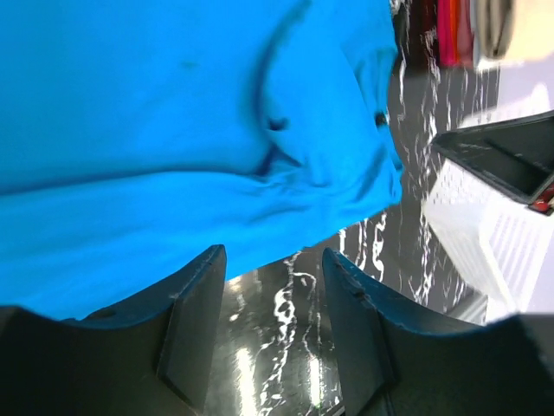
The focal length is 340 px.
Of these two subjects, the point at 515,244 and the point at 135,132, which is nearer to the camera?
the point at 135,132

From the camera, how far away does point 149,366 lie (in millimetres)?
65

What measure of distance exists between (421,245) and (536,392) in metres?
0.546

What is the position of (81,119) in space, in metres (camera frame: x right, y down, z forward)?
(-0.122, -0.057, 0.208)

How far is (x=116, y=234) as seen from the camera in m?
0.230

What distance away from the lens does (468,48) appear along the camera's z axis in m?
0.445

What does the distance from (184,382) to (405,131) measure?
44.2 cm

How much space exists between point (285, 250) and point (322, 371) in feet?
0.623

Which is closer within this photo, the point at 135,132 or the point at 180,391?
the point at 180,391

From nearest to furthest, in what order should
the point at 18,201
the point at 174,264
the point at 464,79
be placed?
the point at 18,201, the point at 174,264, the point at 464,79

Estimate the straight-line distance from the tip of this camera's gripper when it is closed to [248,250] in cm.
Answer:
15.8

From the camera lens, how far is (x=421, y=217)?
0.520 metres

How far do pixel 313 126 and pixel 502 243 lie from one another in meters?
0.580

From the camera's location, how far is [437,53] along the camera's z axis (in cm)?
47.6

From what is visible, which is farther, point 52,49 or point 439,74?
point 439,74

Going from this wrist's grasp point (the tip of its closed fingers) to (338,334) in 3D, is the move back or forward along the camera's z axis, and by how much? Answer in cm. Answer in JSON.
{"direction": "back", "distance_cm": 3.3}

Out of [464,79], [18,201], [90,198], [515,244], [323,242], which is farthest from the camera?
[515,244]

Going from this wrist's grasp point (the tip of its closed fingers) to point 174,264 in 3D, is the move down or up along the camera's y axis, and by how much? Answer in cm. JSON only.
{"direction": "down", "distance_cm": 2.2}

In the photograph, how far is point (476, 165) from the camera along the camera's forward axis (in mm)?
260

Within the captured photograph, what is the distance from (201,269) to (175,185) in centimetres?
15.3

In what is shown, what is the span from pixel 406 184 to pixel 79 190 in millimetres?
406

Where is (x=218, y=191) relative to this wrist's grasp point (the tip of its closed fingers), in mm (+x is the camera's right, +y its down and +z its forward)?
(-47, -36, 126)

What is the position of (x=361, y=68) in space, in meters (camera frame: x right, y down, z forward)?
(0.090, -0.155, 0.363)

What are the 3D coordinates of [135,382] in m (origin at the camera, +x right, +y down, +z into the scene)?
(-0.027, 0.032, 0.063)

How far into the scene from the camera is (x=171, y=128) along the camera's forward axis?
0.805ft

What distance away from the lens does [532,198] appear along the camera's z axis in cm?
23.8

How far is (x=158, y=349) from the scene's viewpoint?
0.228ft
